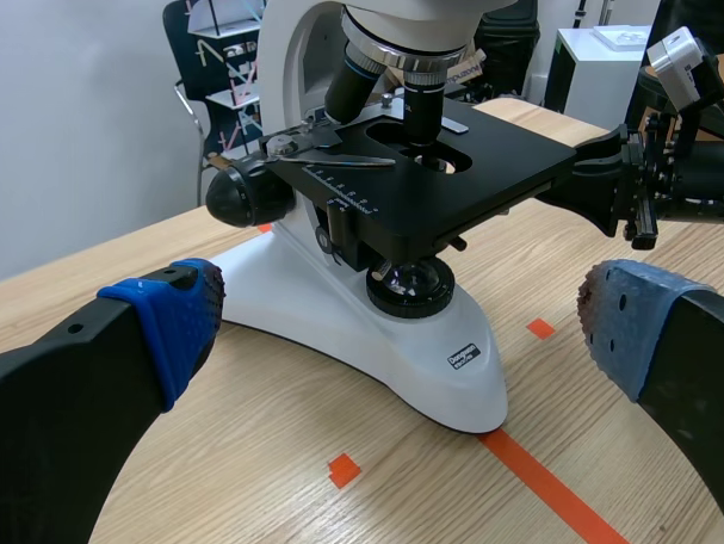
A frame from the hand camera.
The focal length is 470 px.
From the camera, how far is the spot at 389,94 in cm? Depth: 32.5 cm.
how far past the spot at 224,449 is the spot at 28,173, depth-wise
Answer in cm. Just about 82.5 cm.
camera to the spot at 154,467 distance pls
Answer in cm. About 32.3 cm.
